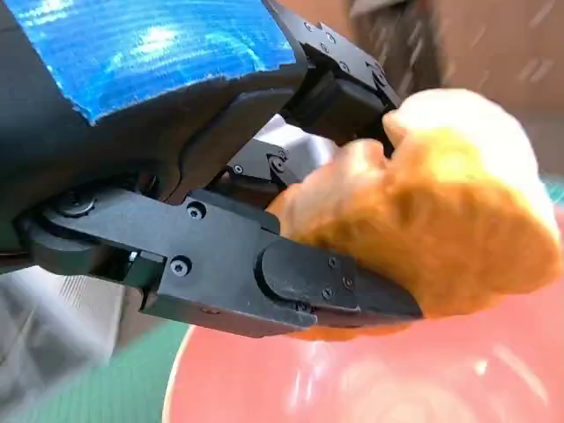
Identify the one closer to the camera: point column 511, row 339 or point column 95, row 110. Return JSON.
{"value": "point column 95, row 110"}

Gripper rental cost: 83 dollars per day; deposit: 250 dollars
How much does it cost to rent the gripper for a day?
Renting the gripper costs 83 dollars per day.

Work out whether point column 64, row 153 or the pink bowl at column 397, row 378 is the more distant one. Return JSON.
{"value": "pink bowl at column 397, row 378"}

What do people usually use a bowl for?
Holding food

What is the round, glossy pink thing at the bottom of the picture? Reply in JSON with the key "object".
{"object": "bowl"}

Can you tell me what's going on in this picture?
A black robotic gripper with a patch of blue tape is holding a lumpy orange and cream item that looks like bread above a pink bowl.

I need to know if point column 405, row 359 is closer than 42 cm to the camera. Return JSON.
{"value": true}

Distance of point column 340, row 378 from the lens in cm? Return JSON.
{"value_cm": 22.6}

